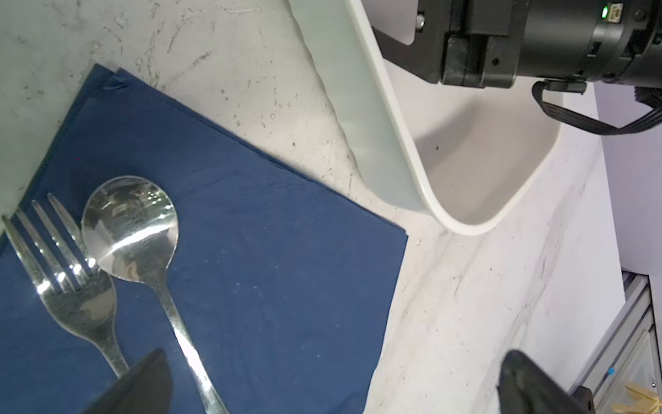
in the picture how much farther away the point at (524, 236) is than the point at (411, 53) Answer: Approx. 18.0cm
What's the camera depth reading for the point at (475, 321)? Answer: Approx. 31.6cm
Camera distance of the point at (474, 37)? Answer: Approx. 15.4cm
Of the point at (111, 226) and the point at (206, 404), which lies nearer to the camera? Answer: The point at (111, 226)
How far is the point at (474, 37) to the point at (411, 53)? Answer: Approx. 2.9cm
